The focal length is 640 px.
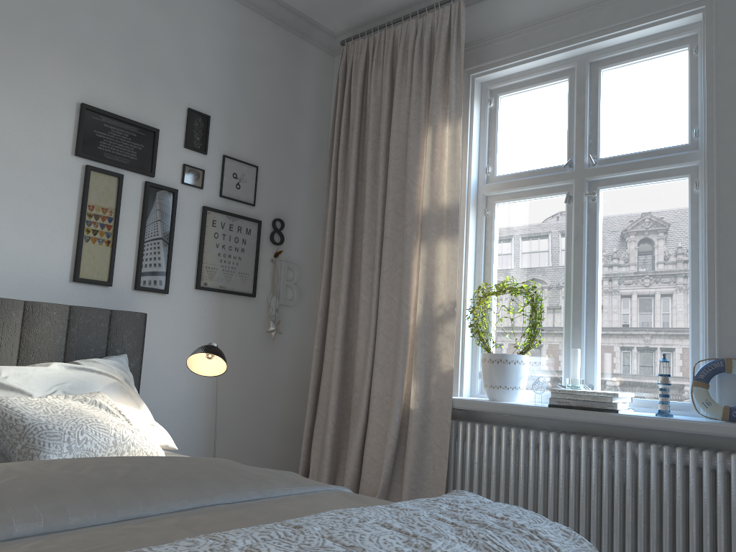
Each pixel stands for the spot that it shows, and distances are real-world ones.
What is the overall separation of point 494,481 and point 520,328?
72 cm

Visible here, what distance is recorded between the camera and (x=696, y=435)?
2.33 meters

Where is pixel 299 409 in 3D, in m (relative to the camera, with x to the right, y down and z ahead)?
(-0.39, 0.69, 3.61)

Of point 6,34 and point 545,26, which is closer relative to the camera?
point 6,34

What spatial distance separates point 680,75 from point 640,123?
238mm

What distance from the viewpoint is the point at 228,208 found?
10.8ft

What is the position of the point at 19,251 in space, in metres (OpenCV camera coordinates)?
(-1.37, -0.14, 2.51)

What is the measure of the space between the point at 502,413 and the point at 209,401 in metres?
1.42

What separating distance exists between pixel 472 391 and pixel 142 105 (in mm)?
2052

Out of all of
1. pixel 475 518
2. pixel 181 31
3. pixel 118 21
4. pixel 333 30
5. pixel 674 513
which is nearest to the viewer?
pixel 475 518

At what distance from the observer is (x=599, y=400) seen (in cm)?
245

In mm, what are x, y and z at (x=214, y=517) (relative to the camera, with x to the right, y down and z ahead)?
(-312, 468, 1295)

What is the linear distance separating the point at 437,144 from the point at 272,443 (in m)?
1.79

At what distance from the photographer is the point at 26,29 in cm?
256

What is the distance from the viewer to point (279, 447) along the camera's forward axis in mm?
3487

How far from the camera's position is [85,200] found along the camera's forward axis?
2.70 metres

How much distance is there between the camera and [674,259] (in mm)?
2605

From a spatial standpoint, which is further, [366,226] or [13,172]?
[366,226]

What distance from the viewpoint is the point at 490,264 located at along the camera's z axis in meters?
3.14

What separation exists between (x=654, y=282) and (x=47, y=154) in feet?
8.38

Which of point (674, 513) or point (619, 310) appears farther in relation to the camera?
point (619, 310)

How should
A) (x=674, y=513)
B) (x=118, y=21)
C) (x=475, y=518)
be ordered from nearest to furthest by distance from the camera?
1. (x=475, y=518)
2. (x=674, y=513)
3. (x=118, y=21)

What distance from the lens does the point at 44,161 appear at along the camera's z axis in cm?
260
